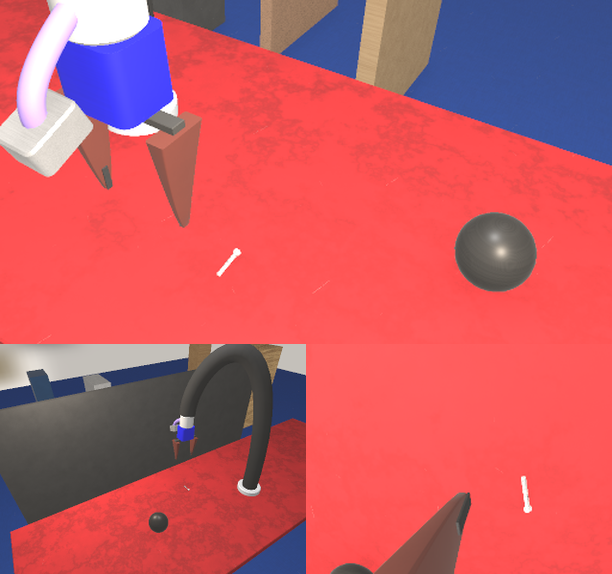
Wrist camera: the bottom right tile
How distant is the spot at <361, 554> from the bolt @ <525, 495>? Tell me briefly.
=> About 214 mm, straight-line.
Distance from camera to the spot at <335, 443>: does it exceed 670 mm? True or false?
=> false
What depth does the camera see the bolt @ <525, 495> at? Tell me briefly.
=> About 234 mm.
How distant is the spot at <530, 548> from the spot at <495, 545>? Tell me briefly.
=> About 33 mm.
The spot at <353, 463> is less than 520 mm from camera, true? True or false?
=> true
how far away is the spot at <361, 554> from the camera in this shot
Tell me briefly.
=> The depth is 330 mm.
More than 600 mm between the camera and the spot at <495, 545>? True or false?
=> false
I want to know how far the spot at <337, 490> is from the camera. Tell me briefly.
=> I'd estimate 297 mm.
